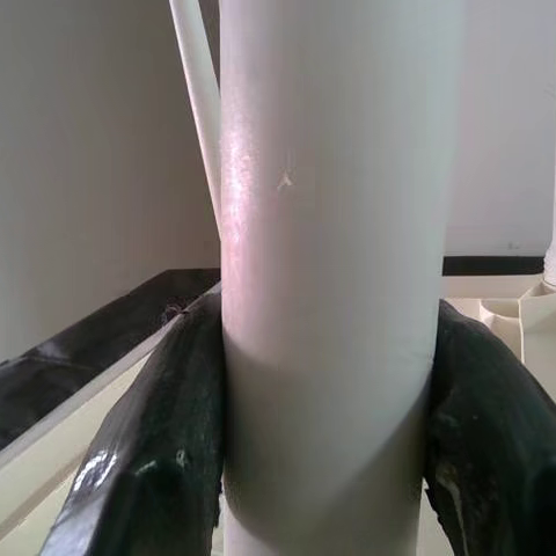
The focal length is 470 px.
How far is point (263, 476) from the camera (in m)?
0.072
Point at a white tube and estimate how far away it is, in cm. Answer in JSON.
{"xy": [341, 92], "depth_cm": 6.0}
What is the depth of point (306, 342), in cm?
6.5
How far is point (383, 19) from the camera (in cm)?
5.9
